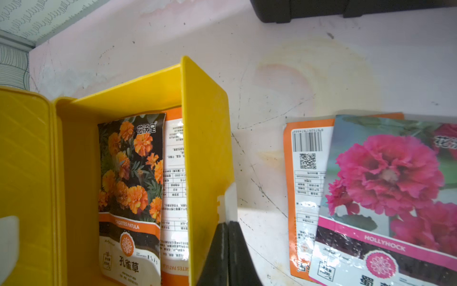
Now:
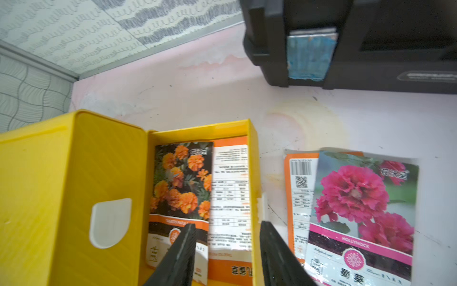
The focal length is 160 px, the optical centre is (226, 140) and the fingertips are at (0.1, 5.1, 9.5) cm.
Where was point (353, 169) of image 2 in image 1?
[387, 139]
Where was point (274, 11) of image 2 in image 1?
out of view
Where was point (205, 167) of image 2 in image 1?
[154, 151]
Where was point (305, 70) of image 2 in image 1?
out of view
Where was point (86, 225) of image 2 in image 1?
out of view
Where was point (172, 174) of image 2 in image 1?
[118, 162]
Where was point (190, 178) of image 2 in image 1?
[138, 166]
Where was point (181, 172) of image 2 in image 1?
[127, 158]
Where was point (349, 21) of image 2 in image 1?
out of view
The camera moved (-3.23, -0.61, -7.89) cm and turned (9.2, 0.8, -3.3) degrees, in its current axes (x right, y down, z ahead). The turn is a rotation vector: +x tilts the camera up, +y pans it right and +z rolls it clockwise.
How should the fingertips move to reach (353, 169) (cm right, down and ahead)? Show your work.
Match in image 1: (387, 139)
Lens distortion: small
Corrected for the turn = (387, 139) rotated by (-9.2, -0.8, 3.3) degrees = (384, 174)
Disparity in x = 384 - 353 = 31 px
Pixels from centre = 384 - 226 = 158 px
Depth = (focal length * move right - pixels from centre * move ahead) / disparity = (160 * (-3.23) - 158 * (-7.89)) / 31 = (-516.8 - (-1246.62)) / 31 = 729.82 / 31 = 23.5 cm
Right of the camera ≈ 18.6 cm
Down from the camera ≈ 4.0 cm
Offset = (right, down, depth) - fingertips = (18.6, 4.0, 23.5) - (0.1, 5.1, 9.5) = (18.5, -1.1, 14.0) cm
Between the fingers? no
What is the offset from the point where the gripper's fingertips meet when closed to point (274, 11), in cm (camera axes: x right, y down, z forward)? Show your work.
Match in image 1: out of view, so can't triangulate
Depth by eye ≈ 14.9 cm
Right of the camera ≈ 4.5 cm
Down from the camera ≈ -11.1 cm
Offset = (right, down, depth) - fingertips = (4.5, -11.1, 14.9) - (0.1, 5.1, 9.5) = (4.4, -16.2, 5.4) cm
Between the fingers? no
